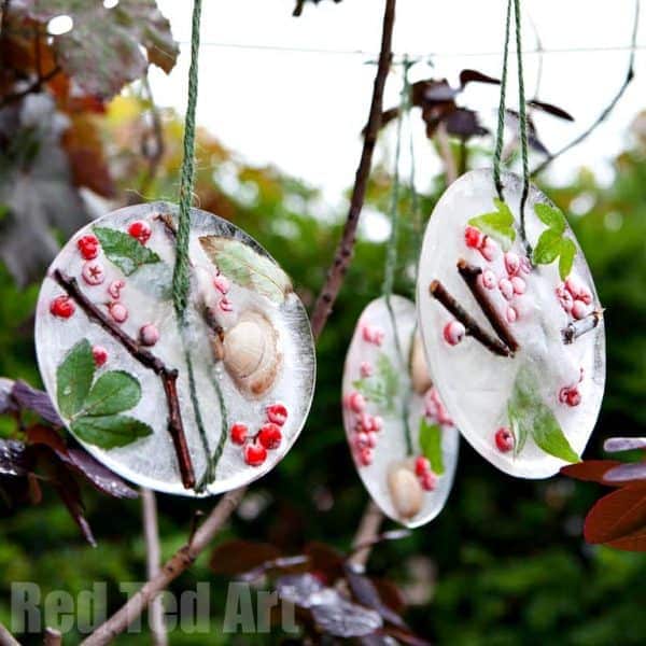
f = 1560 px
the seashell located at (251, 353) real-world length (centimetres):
3.0
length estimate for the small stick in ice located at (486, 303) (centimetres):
3.9
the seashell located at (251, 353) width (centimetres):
2.1
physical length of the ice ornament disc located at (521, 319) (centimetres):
11.7
